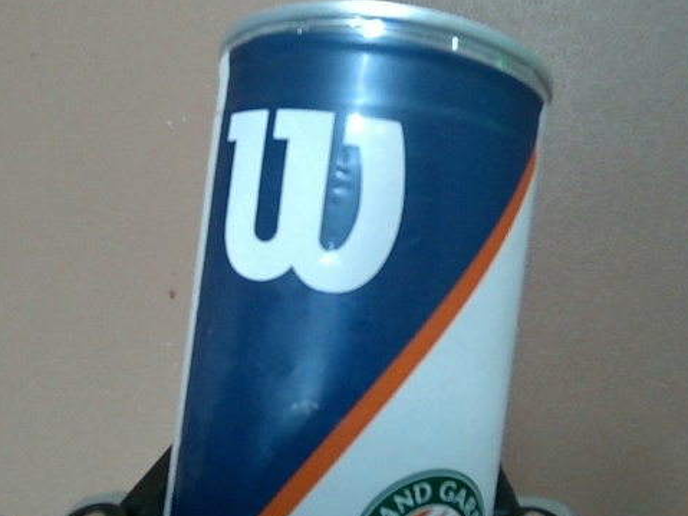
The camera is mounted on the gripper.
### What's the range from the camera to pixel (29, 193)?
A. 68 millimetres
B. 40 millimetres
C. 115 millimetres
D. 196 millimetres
D

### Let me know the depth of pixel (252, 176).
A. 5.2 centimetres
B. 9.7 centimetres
B

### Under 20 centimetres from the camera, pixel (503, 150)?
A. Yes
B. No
A

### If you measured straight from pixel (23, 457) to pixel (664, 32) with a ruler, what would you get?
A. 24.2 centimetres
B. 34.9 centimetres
A

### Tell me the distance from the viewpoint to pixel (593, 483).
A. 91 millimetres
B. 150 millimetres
B

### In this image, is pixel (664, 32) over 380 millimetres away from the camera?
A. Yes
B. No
B

